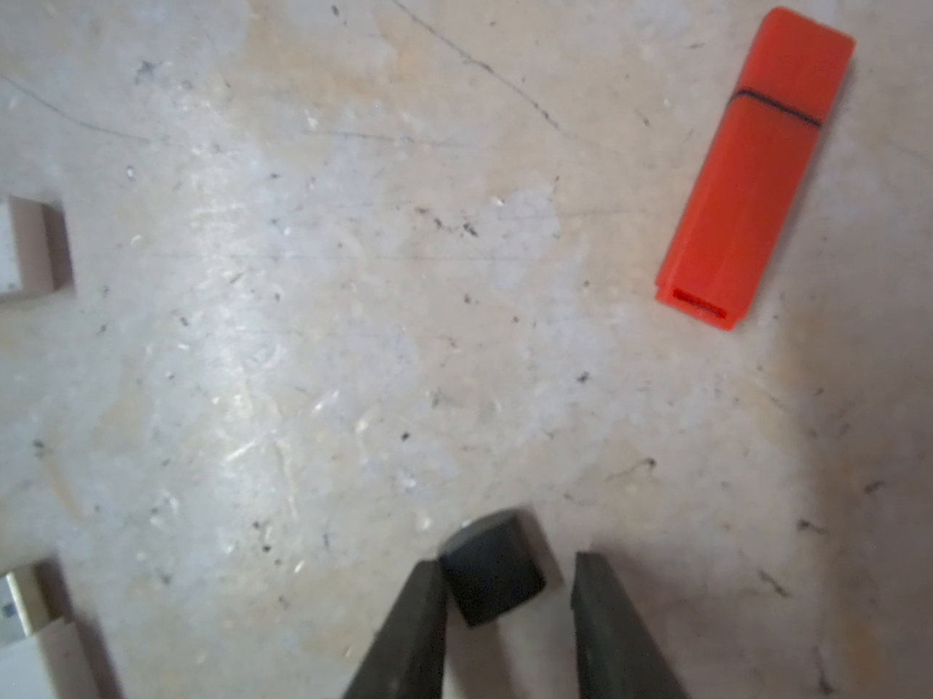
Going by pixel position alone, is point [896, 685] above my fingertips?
no
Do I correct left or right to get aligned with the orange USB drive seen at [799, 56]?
right
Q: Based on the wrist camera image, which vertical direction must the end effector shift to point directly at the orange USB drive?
up
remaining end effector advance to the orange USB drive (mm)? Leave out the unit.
42
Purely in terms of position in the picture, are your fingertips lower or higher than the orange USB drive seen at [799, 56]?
lower
